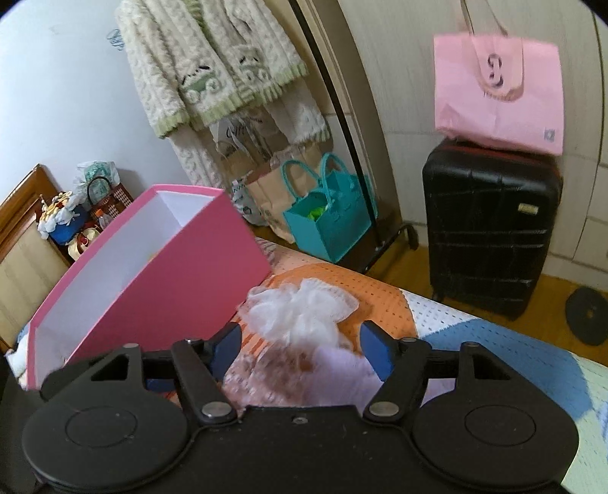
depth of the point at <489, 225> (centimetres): 55.5
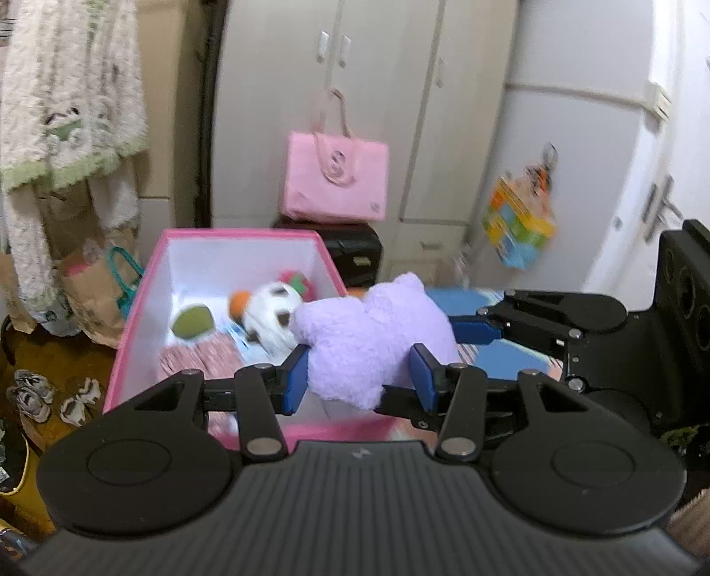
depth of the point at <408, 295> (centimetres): 18.5
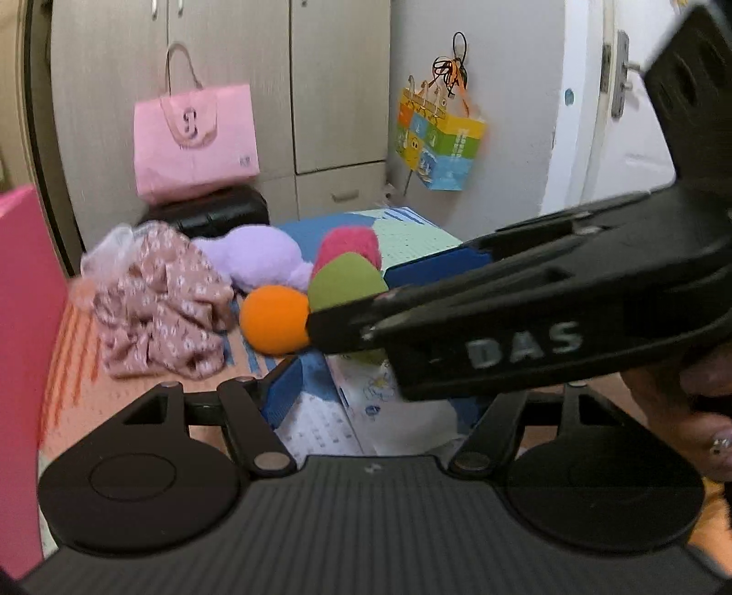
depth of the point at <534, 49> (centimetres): 53.2
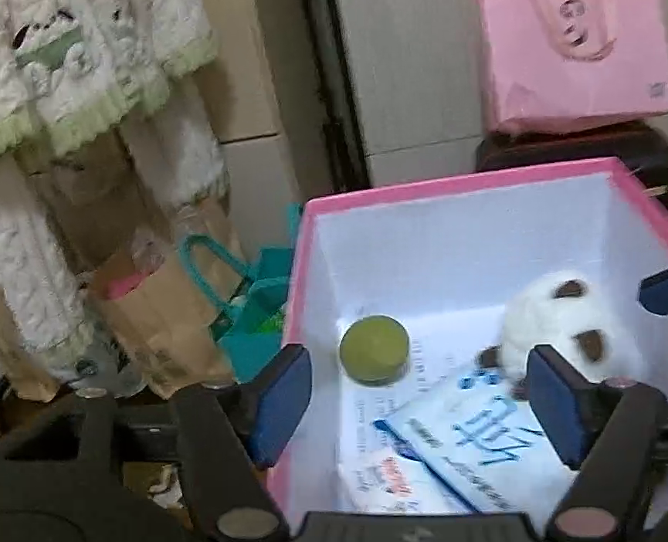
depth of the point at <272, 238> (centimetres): 132.7
